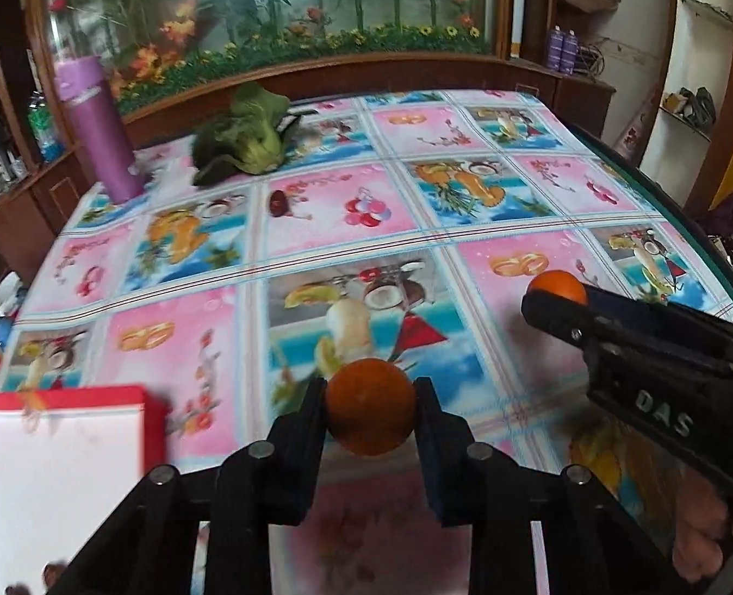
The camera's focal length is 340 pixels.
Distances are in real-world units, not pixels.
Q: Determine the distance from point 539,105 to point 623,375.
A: 0.578m
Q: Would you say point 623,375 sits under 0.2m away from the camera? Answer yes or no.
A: yes
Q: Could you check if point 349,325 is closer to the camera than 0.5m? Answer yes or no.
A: yes
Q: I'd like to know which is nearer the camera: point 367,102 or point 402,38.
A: point 367,102
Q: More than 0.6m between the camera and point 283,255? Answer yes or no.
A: no
